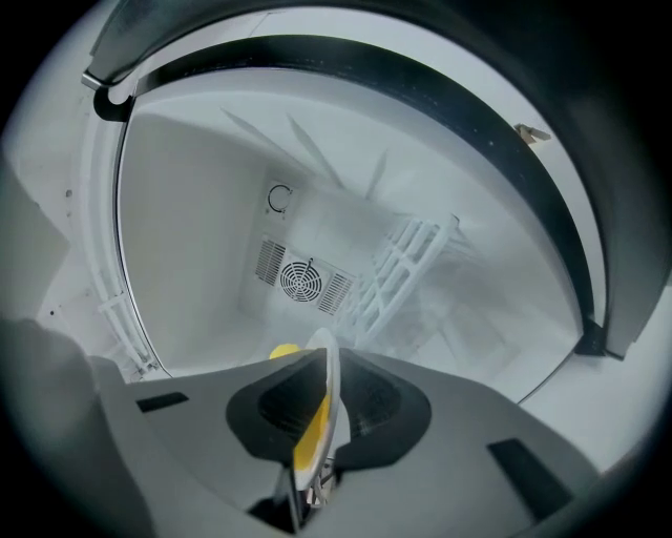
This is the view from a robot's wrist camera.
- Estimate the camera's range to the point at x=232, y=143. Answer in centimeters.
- It's roughly 13.4 centimetres from the lens.
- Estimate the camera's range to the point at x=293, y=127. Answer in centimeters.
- It's roughly 5.8 centimetres from the lens.
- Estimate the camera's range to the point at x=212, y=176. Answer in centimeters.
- It's roughly 14.4 centimetres from the lens.
